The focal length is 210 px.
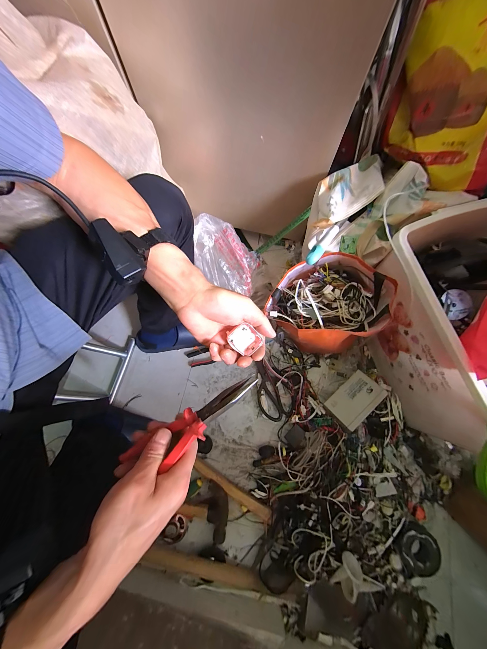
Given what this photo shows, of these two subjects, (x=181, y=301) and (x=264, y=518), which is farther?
(x=264, y=518)

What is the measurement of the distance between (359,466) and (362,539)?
16.2 centimetres

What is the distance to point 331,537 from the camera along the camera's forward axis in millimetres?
489

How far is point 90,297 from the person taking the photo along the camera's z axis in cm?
36.7

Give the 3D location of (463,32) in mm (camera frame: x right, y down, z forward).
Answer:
(429, -570, 398)

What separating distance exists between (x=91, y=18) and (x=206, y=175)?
32.7 cm

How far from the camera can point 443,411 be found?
470mm

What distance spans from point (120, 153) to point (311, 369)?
0.707 metres

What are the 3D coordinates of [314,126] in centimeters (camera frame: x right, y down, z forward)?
(17.2, -48.3, 49.9)

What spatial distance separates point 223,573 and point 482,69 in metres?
1.210

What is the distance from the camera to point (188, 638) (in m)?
0.402

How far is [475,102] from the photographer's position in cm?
40.8

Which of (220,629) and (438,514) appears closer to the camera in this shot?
(220,629)

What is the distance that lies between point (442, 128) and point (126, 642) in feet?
3.830

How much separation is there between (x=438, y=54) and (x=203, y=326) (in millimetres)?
707

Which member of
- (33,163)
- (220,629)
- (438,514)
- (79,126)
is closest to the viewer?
(33,163)

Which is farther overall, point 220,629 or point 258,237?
point 258,237

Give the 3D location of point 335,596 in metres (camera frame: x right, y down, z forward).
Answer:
(0.233, 0.686, 0.531)

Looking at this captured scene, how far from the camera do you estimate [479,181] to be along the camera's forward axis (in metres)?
0.468

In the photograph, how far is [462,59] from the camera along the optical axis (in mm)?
401

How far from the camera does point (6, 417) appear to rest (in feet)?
0.968

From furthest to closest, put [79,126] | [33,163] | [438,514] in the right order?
[438,514], [79,126], [33,163]

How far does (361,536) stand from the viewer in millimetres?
529
